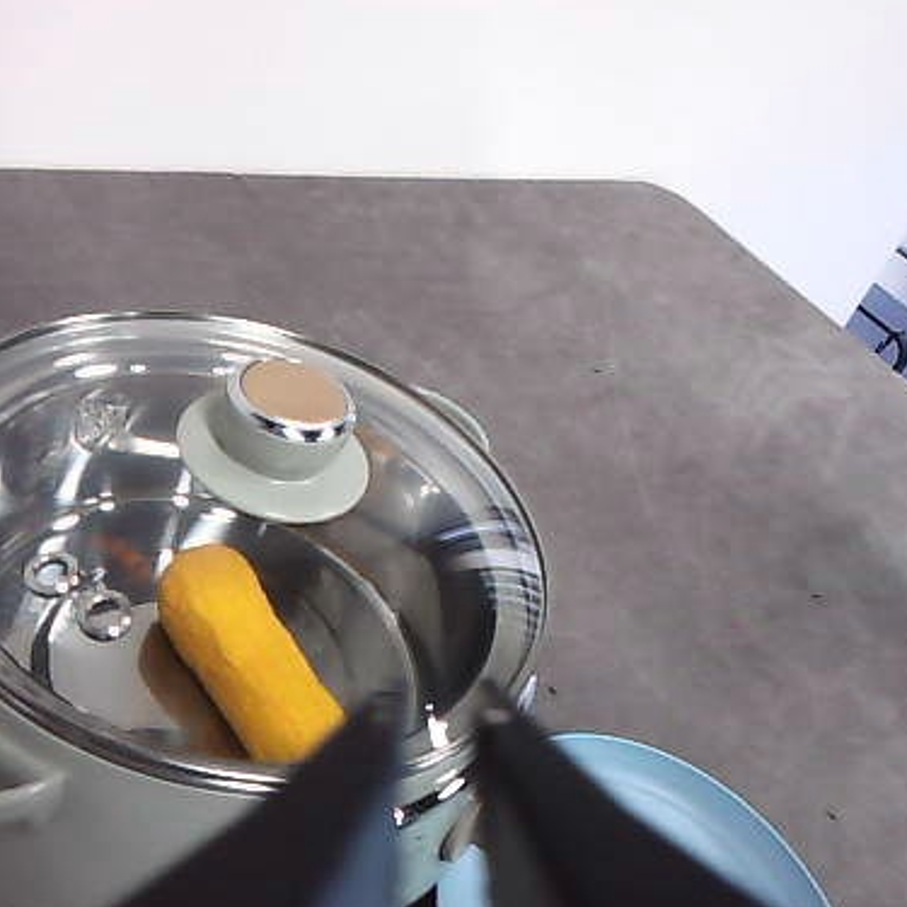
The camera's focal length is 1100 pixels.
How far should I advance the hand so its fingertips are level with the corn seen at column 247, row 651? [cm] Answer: approximately 27 centimeters
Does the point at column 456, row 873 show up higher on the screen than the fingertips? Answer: no
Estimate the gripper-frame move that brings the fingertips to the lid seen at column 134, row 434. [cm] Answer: 13 centimeters left; 6 centimeters down; 32 centimeters forward
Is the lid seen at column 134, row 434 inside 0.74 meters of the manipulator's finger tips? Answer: yes
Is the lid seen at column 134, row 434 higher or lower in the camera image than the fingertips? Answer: higher
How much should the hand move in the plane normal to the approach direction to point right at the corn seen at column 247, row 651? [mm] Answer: 76 millimeters left; 140 millimeters down
